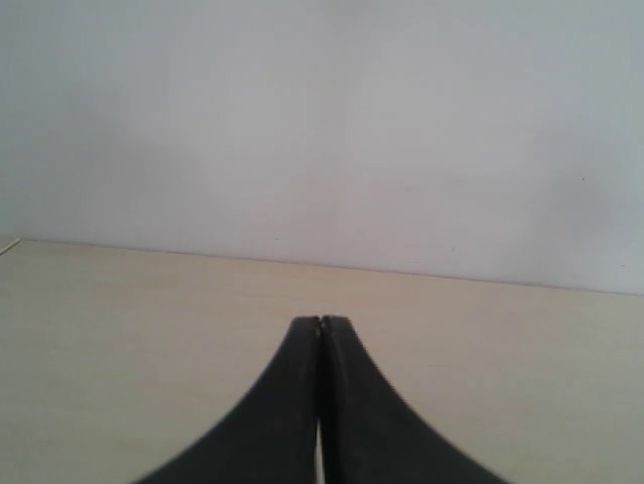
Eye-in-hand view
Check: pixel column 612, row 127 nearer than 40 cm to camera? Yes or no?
no
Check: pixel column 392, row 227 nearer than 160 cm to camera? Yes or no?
yes
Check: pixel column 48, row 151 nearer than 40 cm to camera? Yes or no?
no
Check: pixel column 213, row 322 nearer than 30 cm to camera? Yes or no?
no
